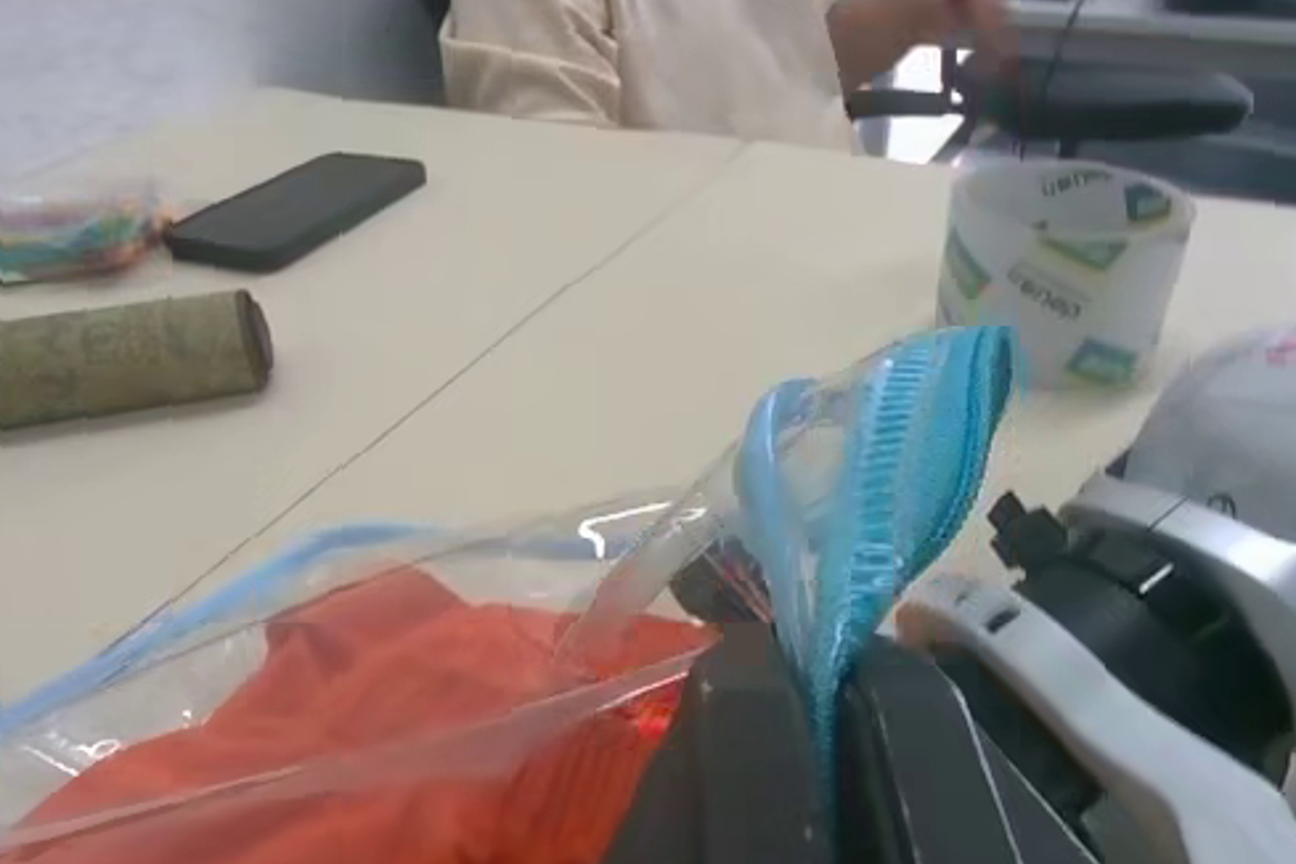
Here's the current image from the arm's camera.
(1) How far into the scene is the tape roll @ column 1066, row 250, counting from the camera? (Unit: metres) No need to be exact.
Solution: 0.40 m
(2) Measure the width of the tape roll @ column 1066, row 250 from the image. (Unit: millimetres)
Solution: 91 mm
